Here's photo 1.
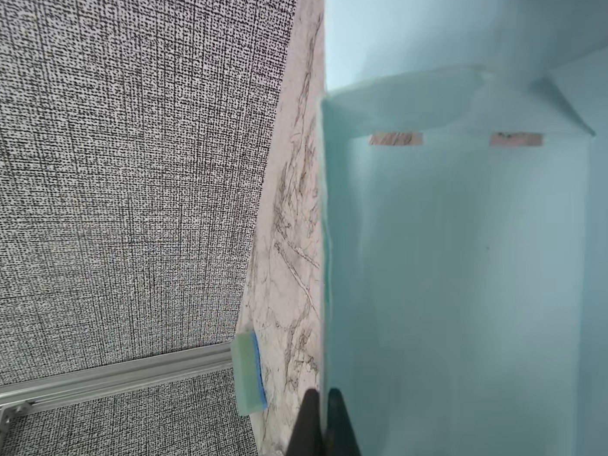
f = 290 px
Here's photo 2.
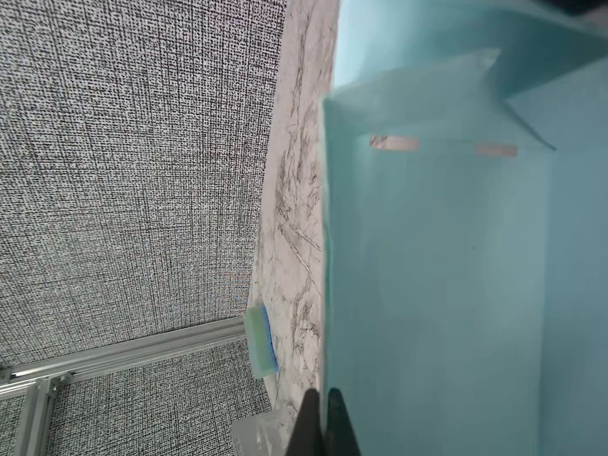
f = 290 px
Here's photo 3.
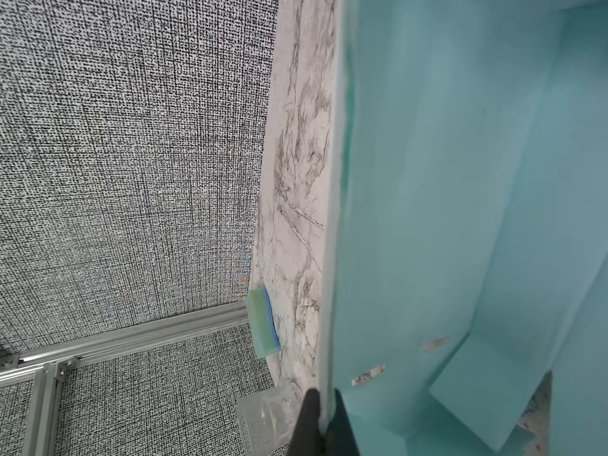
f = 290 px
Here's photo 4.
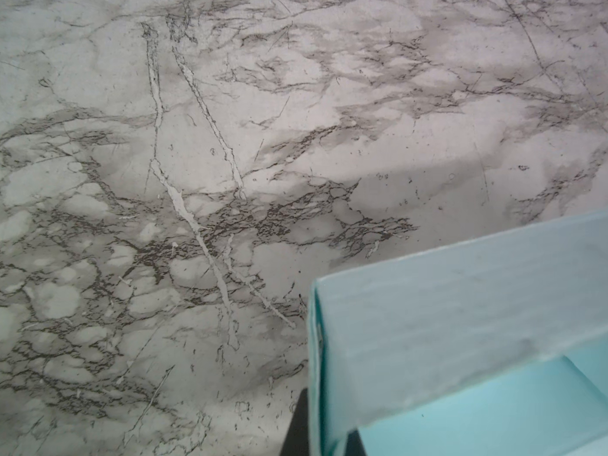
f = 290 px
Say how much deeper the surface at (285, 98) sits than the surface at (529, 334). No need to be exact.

0.20 meters

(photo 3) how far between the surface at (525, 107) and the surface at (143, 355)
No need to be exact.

0.76 meters

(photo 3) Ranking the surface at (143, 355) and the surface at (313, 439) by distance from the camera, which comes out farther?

the surface at (143, 355)

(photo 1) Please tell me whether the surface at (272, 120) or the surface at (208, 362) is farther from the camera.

the surface at (208, 362)

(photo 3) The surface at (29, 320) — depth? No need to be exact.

0.54 meters

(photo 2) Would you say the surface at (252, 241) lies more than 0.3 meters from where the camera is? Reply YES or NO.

YES

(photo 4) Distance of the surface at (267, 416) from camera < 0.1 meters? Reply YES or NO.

NO

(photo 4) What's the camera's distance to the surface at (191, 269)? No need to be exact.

0.21 meters

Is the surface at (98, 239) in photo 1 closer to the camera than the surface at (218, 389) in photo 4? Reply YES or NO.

NO

